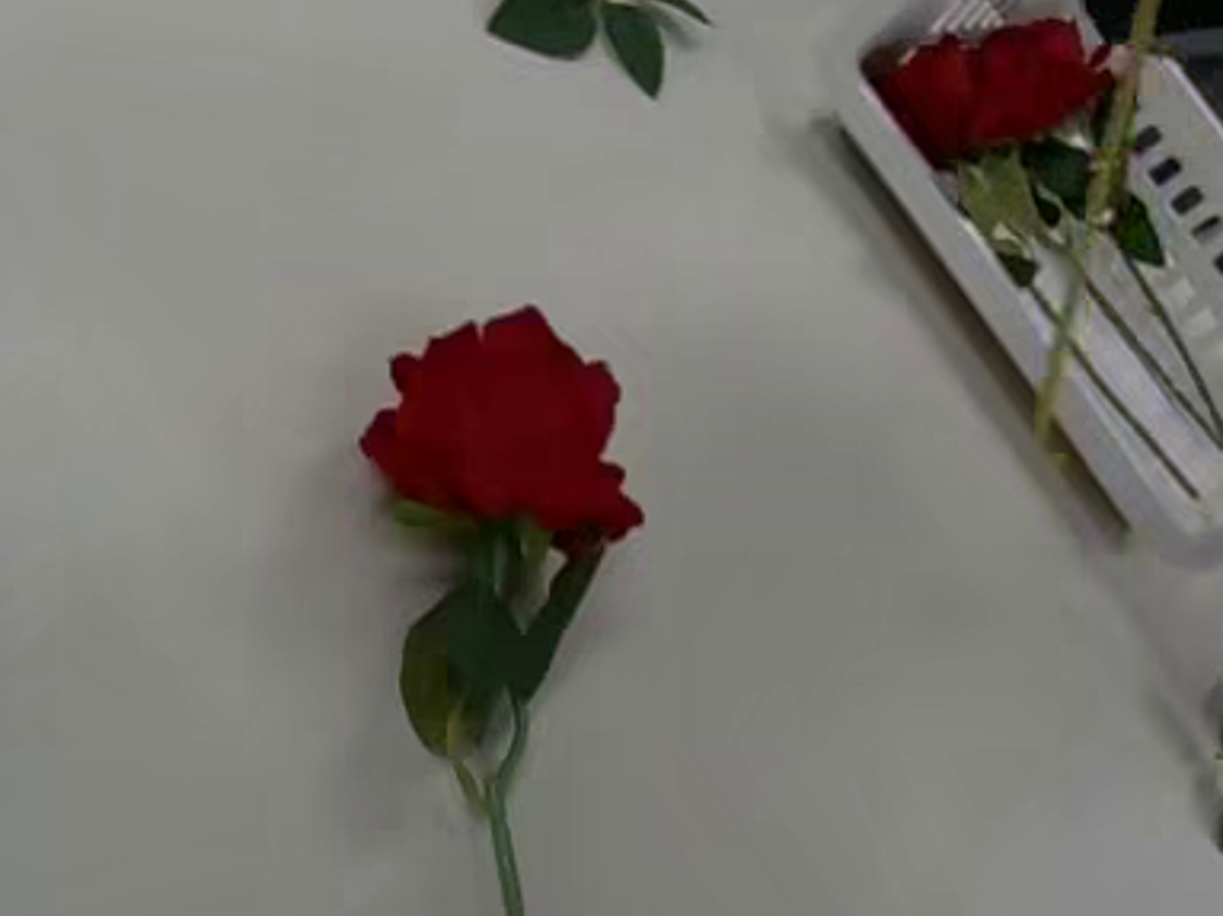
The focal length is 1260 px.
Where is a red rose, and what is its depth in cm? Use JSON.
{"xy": [512, 416], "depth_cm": 37.2}
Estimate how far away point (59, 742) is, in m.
0.32
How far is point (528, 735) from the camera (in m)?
0.40
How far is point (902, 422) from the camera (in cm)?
63.0
